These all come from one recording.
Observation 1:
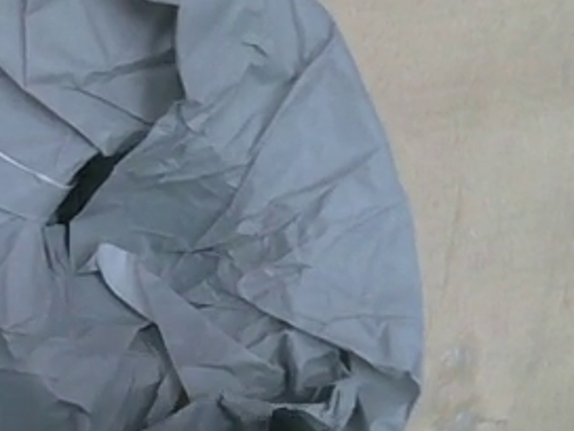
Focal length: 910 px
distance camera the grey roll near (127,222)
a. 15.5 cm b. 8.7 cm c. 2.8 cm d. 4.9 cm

a

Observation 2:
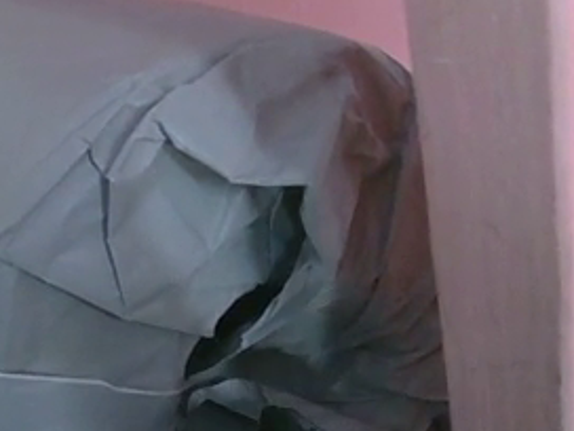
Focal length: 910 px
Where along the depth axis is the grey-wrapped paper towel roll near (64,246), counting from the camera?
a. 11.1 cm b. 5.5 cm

a

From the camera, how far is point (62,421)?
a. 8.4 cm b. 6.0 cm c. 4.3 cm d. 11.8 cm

d

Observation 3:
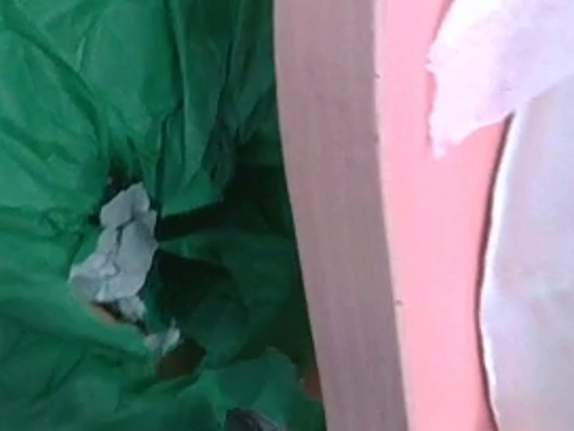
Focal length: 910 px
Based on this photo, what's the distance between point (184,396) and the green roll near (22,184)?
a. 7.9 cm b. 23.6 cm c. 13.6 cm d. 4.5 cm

d

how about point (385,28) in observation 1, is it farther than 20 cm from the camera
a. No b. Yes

b

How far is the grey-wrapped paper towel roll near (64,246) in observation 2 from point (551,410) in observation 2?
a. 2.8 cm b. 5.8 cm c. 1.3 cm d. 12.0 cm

b

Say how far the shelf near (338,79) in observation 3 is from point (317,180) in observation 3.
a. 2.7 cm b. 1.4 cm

b

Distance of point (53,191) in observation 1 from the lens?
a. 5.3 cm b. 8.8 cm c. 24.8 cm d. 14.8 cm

d

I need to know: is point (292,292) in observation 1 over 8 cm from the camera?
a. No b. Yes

b

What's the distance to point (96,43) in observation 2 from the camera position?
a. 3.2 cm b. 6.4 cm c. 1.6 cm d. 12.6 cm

d

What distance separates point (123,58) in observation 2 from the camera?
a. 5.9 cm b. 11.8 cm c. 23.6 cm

b

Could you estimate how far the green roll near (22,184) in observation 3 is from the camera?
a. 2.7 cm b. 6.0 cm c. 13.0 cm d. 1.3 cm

c

